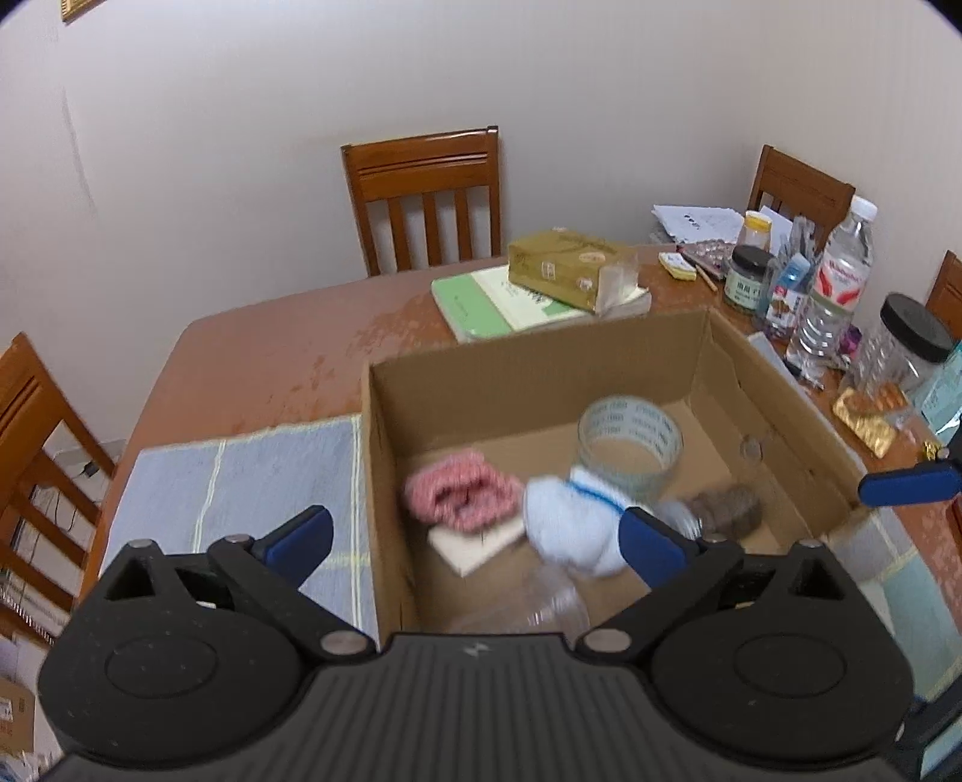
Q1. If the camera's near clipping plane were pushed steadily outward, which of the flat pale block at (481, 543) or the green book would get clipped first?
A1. the flat pale block

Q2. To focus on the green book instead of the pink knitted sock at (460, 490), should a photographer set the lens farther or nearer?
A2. farther

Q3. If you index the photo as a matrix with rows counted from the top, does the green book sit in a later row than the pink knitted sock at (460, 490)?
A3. no

